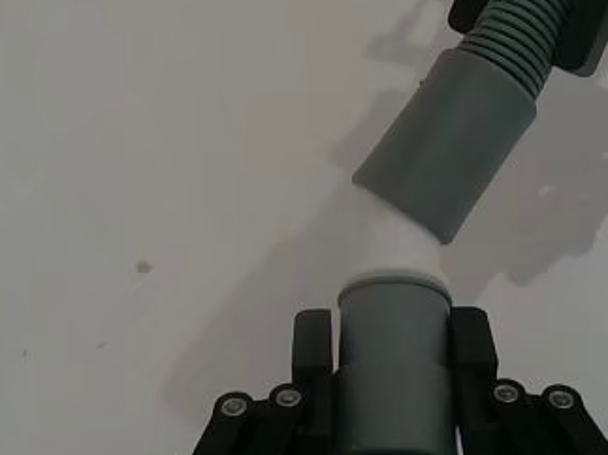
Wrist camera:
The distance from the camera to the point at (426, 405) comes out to 13.8 centimeters.
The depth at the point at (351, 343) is 14.6 centimeters.
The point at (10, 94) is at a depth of 28.9 centimeters.
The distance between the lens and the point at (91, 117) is 27.6 centimeters.
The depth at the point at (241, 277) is 22.7 centimeters.
